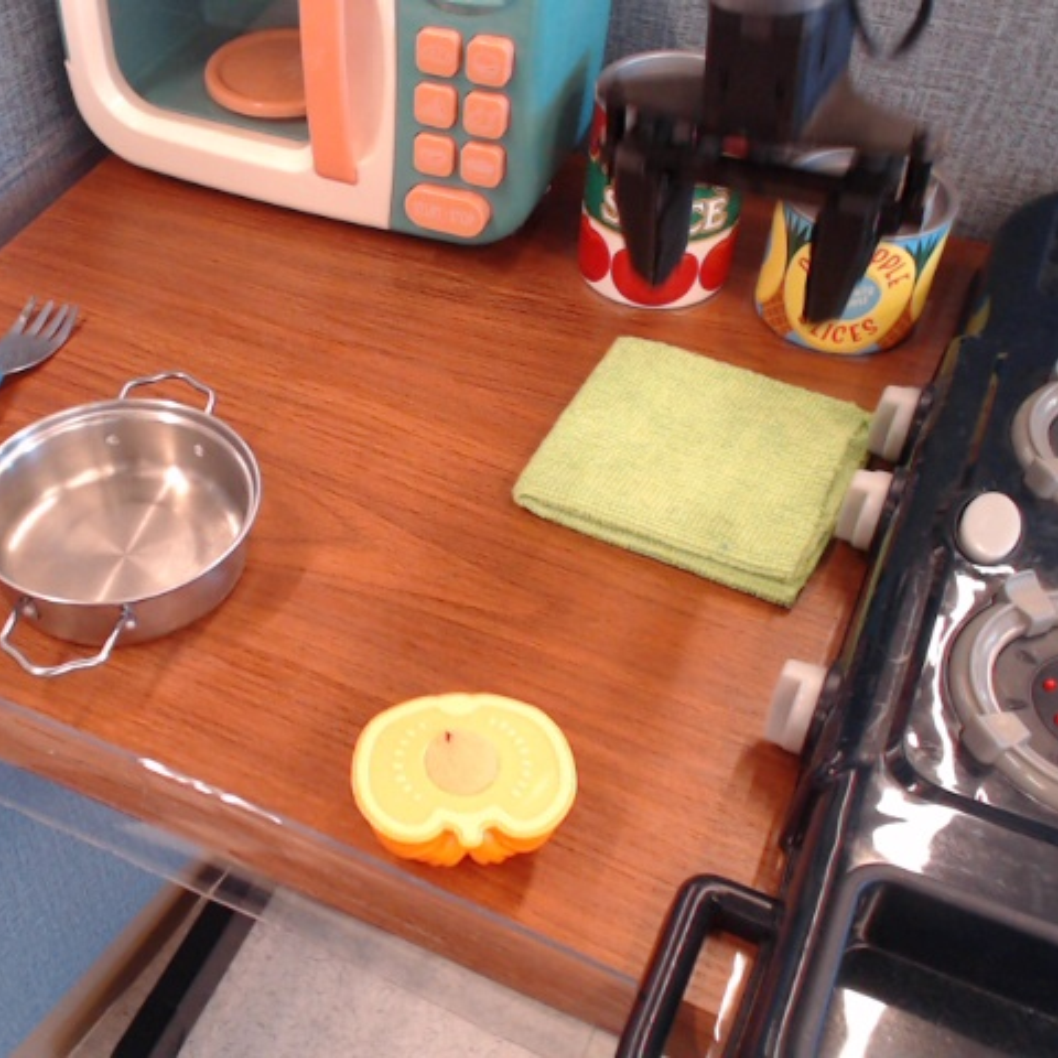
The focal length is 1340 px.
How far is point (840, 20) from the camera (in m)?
0.39
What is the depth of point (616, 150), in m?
0.43
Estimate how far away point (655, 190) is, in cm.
41.9
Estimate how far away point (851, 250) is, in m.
0.39
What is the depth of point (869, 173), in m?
0.39
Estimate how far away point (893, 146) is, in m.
0.38
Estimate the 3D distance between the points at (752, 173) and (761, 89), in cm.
3.4
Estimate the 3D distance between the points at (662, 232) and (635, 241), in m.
0.009
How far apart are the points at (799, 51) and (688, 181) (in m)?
0.06
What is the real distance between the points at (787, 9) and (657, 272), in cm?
10.6
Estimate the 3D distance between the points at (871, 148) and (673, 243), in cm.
8.2
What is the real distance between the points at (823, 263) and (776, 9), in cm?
8.1
